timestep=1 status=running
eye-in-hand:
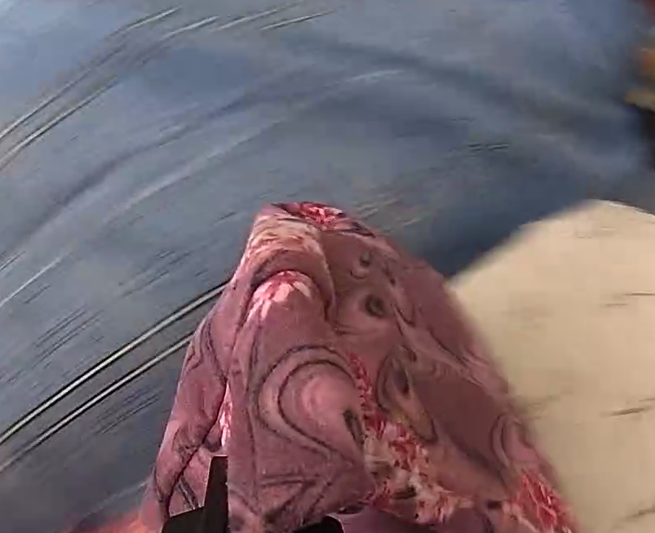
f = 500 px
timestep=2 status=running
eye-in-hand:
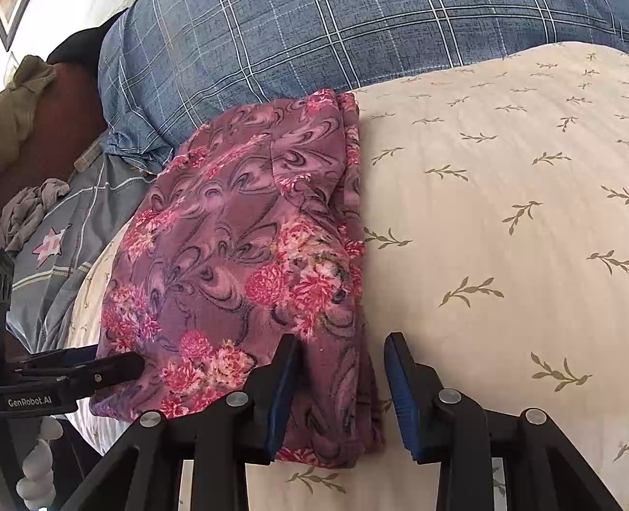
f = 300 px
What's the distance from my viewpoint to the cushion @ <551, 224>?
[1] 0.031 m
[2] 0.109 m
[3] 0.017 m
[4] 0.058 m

[2]

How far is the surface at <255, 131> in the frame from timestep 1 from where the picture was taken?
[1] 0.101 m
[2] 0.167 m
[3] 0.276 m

[3]

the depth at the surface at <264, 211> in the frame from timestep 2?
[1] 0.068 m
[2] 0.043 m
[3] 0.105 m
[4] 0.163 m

[4]

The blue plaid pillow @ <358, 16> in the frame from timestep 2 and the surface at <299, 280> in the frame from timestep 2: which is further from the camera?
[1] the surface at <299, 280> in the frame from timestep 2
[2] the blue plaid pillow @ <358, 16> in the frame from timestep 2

[2]

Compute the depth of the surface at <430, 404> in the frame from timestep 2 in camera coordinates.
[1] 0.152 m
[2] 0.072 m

[2]

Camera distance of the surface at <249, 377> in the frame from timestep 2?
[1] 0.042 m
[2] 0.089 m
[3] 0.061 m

[2]

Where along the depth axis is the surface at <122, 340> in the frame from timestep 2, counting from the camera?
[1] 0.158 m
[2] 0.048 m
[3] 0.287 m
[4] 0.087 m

[1]

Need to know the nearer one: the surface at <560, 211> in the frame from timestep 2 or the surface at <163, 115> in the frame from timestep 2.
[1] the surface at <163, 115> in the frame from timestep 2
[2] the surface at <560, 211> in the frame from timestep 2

[2]

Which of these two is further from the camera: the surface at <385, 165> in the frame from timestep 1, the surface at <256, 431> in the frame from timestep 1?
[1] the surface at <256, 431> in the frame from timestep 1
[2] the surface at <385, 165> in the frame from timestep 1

[2]

